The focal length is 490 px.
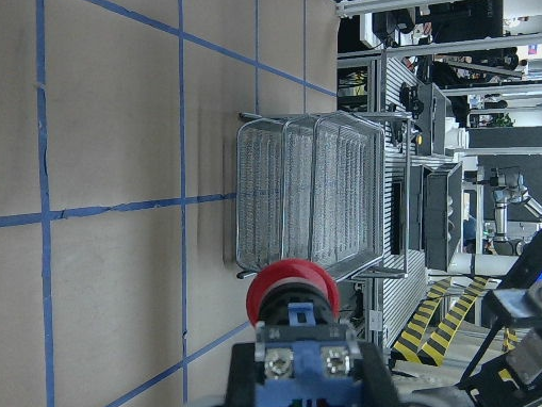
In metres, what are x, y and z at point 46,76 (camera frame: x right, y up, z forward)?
(-0.227, 0.129, 0.495)

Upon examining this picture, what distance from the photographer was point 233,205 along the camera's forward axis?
84.9 cm

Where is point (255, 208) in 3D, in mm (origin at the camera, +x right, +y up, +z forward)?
(-28, -8, 860)

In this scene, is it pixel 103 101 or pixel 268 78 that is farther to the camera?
pixel 268 78

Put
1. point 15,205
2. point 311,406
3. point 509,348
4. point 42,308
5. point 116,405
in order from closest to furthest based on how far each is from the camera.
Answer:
point 311,406, point 509,348, point 15,205, point 42,308, point 116,405

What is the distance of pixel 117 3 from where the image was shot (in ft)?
1.90

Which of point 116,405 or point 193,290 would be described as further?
point 193,290

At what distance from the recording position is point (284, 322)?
0.16 meters

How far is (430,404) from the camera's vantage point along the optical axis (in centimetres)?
11.3

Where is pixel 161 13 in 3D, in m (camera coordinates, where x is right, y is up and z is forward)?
(-0.146, 0.253, 0.653)

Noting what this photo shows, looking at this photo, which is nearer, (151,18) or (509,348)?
(509,348)

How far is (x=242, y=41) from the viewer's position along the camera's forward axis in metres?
0.85

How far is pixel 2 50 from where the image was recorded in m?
0.45

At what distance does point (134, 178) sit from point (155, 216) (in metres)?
0.07

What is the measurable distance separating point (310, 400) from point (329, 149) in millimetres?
730

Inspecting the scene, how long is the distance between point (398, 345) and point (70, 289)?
69.85 inches

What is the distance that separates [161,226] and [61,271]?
0.560ft

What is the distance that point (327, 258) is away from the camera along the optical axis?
0.87m

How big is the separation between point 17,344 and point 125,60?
1.115 feet

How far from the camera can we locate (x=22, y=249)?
0.48 metres

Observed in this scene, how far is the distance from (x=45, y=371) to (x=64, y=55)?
329 millimetres

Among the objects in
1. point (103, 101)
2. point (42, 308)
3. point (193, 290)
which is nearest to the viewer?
point (42, 308)

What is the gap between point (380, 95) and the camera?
74.68 inches
